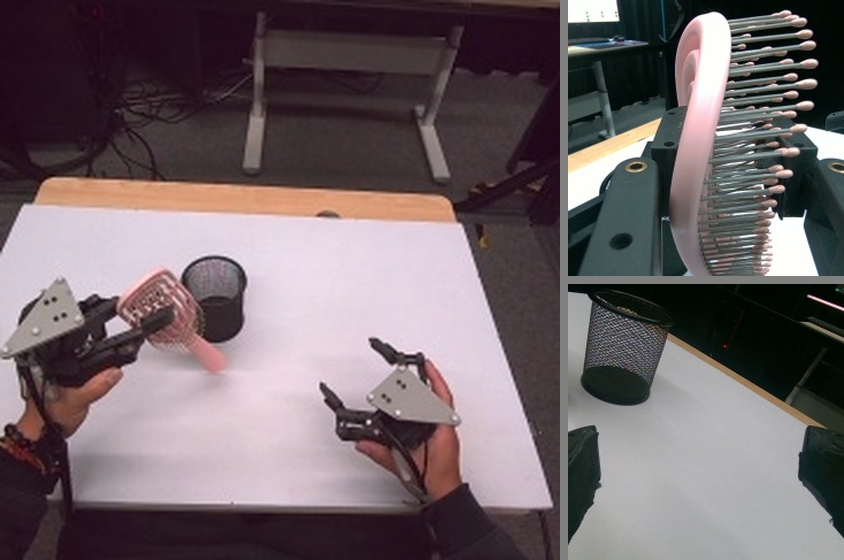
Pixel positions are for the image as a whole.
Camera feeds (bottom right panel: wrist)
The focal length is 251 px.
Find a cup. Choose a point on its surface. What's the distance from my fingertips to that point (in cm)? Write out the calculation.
Where the fingertips would meet: at (698, 436), depth ~ 11.2 cm
Cup: at (625, 347), depth ~ 24.5 cm
Ahead = object depth - fingertip depth = 24.5 - 11.2 = 13.3 cm
Right of the fingertips ~ -6.1 cm
Down from the fingertips ~ -7.9 cm
Straight-line distance = sqrt(ahead**2 + right**2 + down**2) = sqrt(13.3**2 + (-6.1)**2 + (-7.9)**2) = 16.6 cm
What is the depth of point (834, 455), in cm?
7.6
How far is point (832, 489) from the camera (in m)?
0.08
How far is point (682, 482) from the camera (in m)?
0.22
